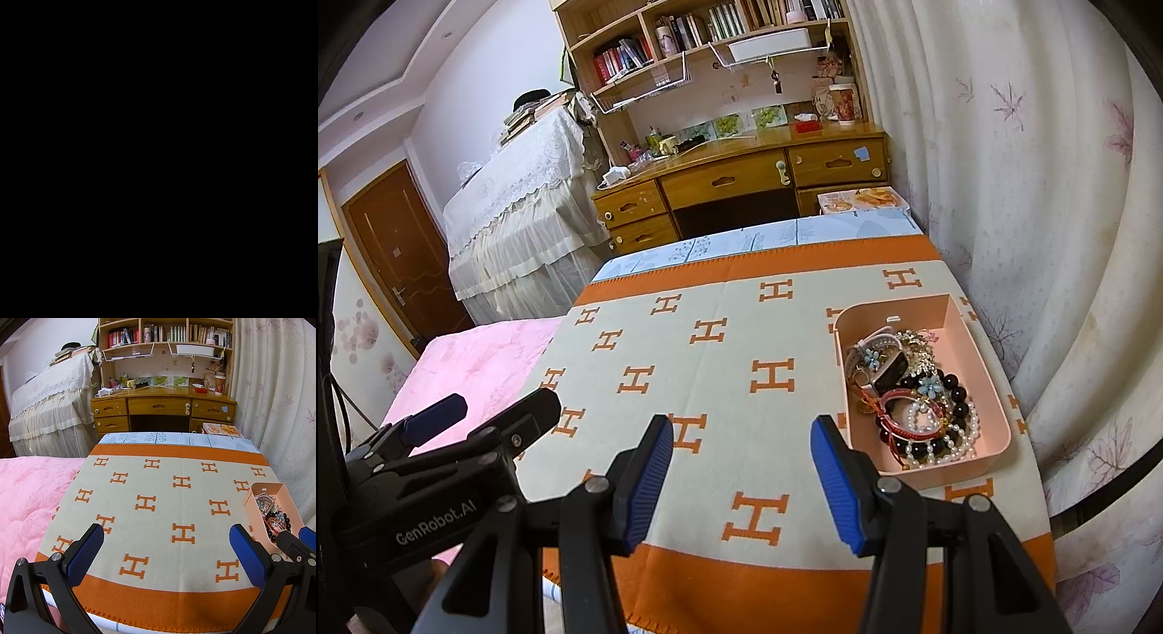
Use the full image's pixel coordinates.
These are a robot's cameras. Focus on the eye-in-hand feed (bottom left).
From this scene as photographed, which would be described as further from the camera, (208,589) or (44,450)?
(44,450)

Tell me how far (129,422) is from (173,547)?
1128mm

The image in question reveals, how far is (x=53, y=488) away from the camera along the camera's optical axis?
576mm

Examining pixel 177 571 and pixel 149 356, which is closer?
pixel 177 571

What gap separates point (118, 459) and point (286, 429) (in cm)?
71.5

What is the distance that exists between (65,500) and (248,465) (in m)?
0.578

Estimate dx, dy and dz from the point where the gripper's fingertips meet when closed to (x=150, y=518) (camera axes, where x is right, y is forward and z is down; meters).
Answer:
(-0.022, 0.184, 0.049)

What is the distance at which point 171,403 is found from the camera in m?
1.032

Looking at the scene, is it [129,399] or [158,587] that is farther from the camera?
[129,399]

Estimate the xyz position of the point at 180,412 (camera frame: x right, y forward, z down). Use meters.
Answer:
(0.170, 1.057, -0.488)

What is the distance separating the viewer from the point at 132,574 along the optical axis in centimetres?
22.2

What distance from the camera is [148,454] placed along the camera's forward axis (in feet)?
1.615

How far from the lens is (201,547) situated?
254mm

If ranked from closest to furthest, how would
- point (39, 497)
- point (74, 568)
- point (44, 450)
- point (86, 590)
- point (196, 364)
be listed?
point (74, 568)
point (86, 590)
point (39, 497)
point (196, 364)
point (44, 450)

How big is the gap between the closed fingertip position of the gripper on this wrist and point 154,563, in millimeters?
160

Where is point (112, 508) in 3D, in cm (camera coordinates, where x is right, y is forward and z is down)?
(-10.7, 33.5, 7.5)

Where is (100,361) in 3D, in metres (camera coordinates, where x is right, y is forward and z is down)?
(-0.538, 1.002, -1.051)

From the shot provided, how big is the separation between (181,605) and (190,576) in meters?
0.058

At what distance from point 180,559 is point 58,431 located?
1.522 meters

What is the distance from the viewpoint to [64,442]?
1.262 meters

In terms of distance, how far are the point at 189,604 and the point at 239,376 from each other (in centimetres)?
130.6

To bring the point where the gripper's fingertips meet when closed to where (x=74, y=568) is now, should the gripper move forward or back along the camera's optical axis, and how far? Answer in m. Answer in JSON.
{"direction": "back", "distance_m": 0.067}

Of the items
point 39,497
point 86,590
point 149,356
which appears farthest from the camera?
point 149,356

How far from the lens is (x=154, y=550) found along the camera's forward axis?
0.257m

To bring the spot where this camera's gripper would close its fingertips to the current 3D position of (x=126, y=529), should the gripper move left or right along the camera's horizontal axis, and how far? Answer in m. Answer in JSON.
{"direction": "left", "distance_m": 0.073}

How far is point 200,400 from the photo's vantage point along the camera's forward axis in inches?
38.38

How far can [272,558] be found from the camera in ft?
0.183
